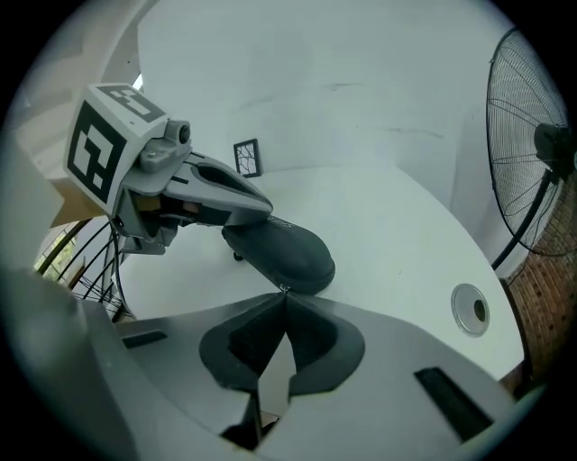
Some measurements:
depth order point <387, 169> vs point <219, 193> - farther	point <387, 169>
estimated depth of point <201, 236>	10.4 inches
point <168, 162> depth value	3.3 inches
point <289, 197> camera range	13.2 inches
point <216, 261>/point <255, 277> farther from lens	point <216, 261>
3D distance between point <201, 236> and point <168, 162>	8.4 inches
